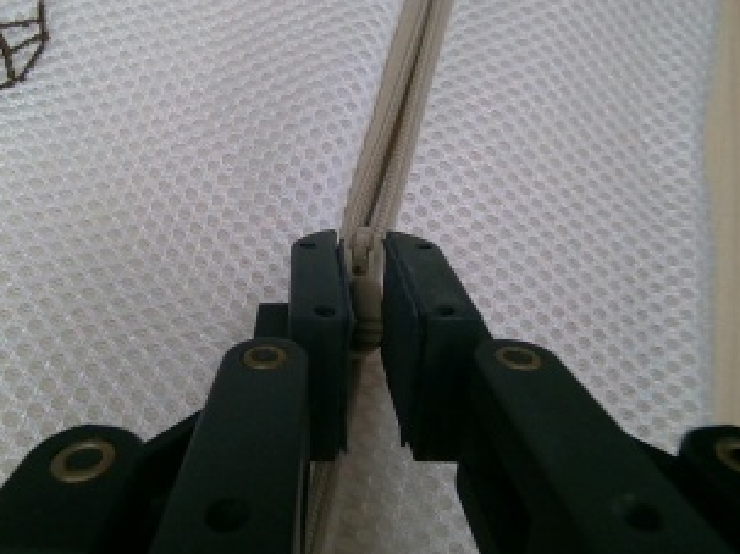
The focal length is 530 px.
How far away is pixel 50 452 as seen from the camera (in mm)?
55

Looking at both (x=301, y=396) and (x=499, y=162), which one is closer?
(x=301, y=396)

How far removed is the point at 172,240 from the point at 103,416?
0.124 feet

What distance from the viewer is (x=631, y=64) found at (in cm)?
15.7

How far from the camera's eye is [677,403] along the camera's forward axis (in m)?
0.121

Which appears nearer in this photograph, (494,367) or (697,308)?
(494,367)

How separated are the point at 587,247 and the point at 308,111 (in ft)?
0.254

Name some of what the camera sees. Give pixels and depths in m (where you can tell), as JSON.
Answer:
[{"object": "zipper tape", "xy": [399, 130], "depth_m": 0.132}, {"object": "mesh", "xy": [113, 291]}]

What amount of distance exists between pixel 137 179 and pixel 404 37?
0.080m

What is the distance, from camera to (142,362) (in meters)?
0.101

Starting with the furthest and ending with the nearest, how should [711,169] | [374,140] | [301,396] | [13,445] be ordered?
[711,169], [374,140], [13,445], [301,396]

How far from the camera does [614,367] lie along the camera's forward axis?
12.5 cm

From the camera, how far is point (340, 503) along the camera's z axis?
10.0cm

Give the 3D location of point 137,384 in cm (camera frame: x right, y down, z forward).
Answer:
(-4.6, 2.1, 10.0)

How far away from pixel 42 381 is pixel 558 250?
0.397 ft

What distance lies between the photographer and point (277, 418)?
0.193 ft

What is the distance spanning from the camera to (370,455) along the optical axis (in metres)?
0.103

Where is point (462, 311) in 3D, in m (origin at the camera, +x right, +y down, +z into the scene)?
(0.013, 0.005, 0.077)
